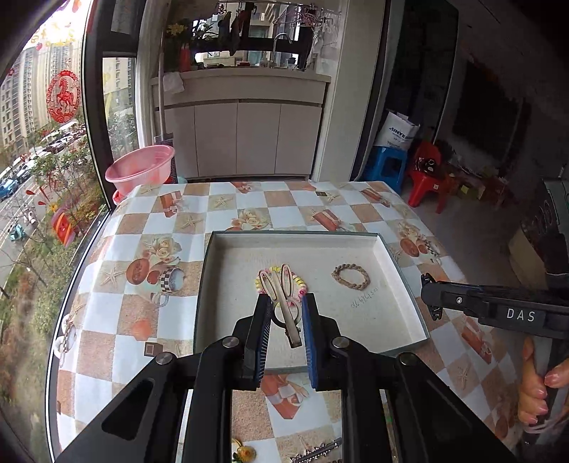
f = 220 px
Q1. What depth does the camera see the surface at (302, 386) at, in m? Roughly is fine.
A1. 0.21 m.

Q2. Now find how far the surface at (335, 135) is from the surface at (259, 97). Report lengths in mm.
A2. 575 mm.

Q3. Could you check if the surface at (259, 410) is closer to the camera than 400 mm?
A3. Yes.

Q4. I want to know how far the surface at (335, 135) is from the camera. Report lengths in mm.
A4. 1348 mm.

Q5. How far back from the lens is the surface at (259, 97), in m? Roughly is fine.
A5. 1.18 m.

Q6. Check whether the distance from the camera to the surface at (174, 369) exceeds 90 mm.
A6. No.

